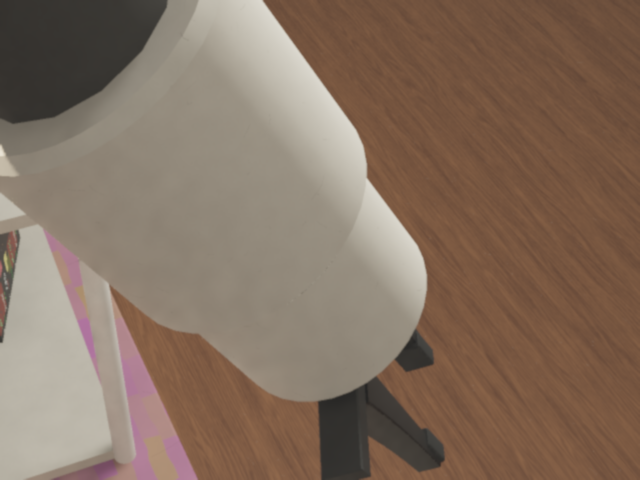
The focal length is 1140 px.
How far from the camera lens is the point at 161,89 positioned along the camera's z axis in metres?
0.229

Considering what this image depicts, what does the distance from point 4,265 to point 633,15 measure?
7.937ft

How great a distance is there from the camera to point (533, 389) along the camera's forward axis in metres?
2.084

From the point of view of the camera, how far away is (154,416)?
0.868 metres

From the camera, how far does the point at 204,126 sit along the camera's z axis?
0.782 ft

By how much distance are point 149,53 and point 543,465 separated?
183.0 centimetres

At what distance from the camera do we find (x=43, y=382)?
87.7 cm

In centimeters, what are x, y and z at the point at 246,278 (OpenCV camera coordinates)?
(-1.7, 0.9, 27.0)

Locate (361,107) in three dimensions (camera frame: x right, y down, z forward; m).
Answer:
(0.098, -0.312, 2.692)

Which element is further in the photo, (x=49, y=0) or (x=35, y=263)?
(x=35, y=263)

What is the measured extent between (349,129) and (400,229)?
1.78 inches

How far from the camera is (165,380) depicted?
2.086 meters

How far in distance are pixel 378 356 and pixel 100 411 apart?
1.893 feet

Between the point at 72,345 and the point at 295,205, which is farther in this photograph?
the point at 72,345

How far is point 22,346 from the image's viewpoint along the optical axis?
90.3cm

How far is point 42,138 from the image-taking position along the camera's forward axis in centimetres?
23.4

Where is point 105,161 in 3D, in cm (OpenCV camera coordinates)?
(-4.4, -1.6, 23.2)

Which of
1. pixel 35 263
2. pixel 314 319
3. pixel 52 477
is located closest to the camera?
pixel 314 319

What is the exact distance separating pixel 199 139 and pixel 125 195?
2.0 cm

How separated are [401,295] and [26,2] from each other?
0.465 ft

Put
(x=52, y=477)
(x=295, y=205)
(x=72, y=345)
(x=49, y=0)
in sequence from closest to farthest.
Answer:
(x=49, y=0) < (x=295, y=205) < (x=52, y=477) < (x=72, y=345)

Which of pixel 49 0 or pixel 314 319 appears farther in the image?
pixel 314 319

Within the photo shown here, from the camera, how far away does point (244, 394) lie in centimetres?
206.5
